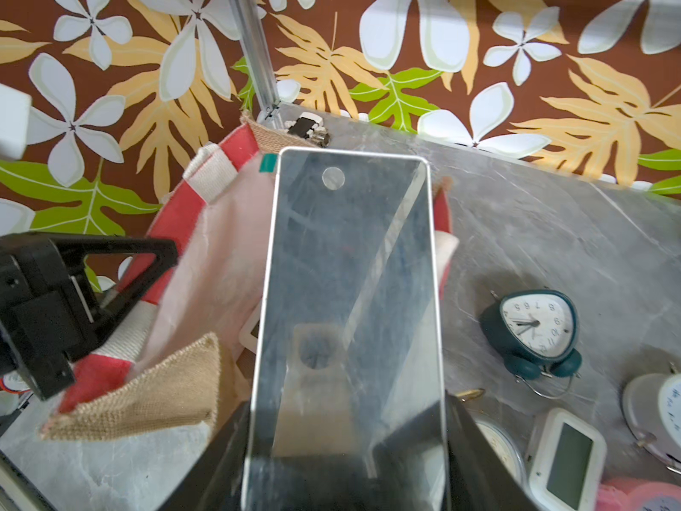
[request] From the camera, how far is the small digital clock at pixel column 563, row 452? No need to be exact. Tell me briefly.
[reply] Around 30 cm.
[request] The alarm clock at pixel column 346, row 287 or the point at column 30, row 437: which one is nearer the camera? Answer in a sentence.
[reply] That would be the alarm clock at pixel column 346, row 287.
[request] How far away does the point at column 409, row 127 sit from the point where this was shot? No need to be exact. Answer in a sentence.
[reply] It's 60 cm away.
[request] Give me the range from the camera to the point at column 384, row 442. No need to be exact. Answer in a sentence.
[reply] It's roughly 8 cm from the lens.
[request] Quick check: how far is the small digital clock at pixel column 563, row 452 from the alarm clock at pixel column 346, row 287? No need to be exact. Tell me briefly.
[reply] About 35 cm.
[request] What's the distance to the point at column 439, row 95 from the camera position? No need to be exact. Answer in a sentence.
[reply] Its depth is about 53 cm.
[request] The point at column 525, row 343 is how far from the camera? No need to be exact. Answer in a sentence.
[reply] It's 34 cm away.
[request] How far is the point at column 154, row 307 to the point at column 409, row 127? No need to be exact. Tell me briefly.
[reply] Just about 56 cm.
